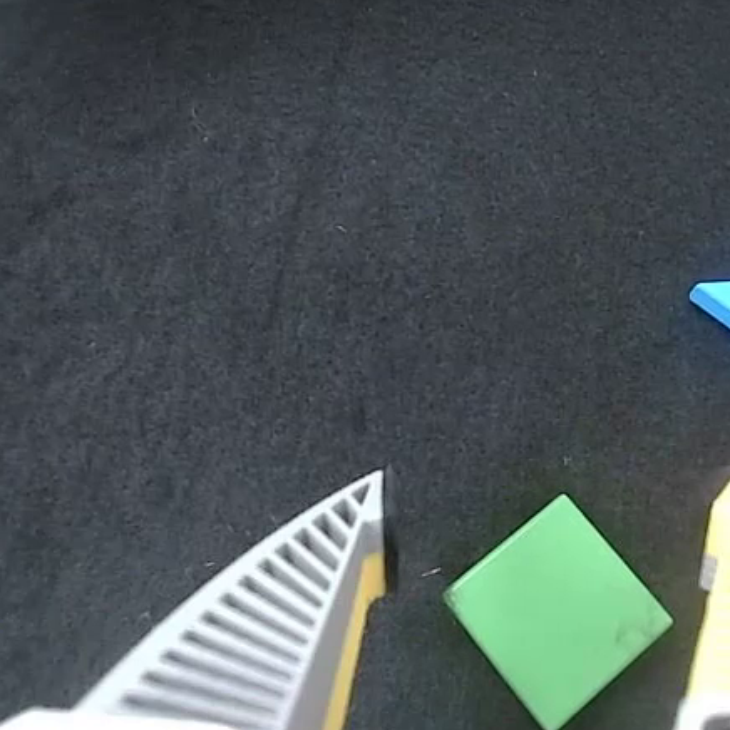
the green square at (558, 610) width (centimetres) = 3.6
estimated depth of the green square at (558, 610) (centimetres) = 16.1
